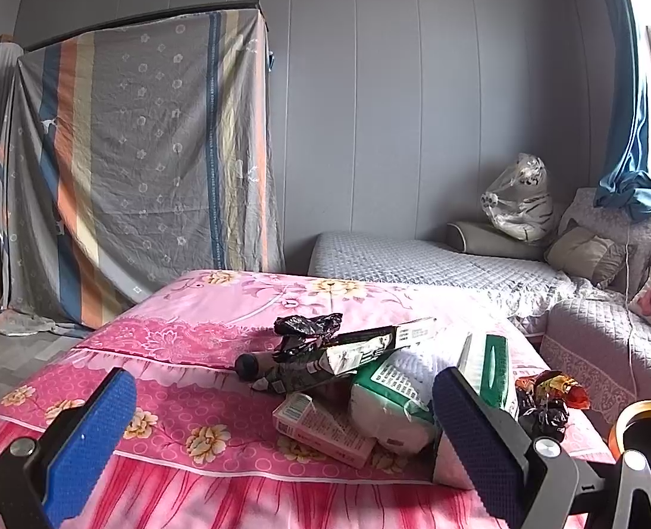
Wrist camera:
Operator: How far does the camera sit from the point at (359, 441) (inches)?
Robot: 12.0 in
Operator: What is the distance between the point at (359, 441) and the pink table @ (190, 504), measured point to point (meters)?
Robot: 0.157 m
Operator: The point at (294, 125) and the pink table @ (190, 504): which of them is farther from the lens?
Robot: The point at (294, 125)
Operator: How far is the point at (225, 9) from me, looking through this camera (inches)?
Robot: 54.6 in
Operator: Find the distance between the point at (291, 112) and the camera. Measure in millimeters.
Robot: 1993 mm
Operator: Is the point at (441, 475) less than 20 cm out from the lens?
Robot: No
